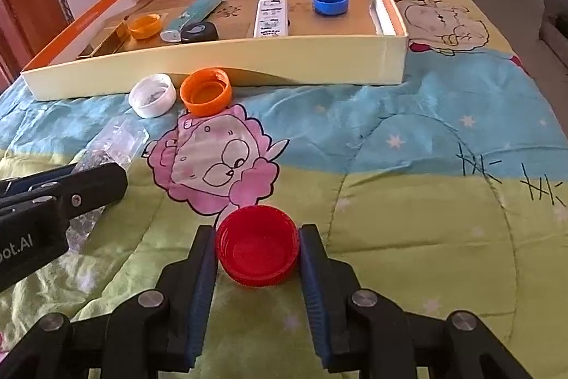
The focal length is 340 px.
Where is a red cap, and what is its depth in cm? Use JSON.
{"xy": [257, 253], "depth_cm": 11.6}
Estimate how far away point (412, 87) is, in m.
0.189
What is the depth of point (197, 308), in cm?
8.1
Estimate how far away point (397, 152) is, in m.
0.156
